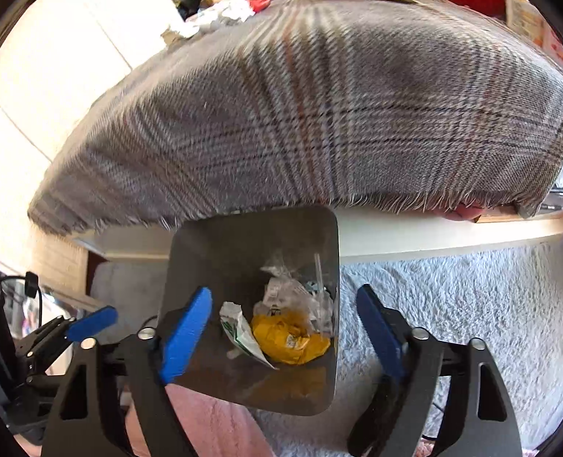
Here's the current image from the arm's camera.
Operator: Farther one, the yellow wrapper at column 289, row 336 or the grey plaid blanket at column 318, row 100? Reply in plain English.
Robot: The yellow wrapper is more distant.
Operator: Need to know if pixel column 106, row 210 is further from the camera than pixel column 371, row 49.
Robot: Yes
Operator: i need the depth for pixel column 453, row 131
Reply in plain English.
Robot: 0.104 m from the camera.
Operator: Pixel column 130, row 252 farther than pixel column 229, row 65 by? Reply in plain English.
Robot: Around 0.438 m, I think.
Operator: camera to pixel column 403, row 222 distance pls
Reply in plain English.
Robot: About 0.341 m from the camera.
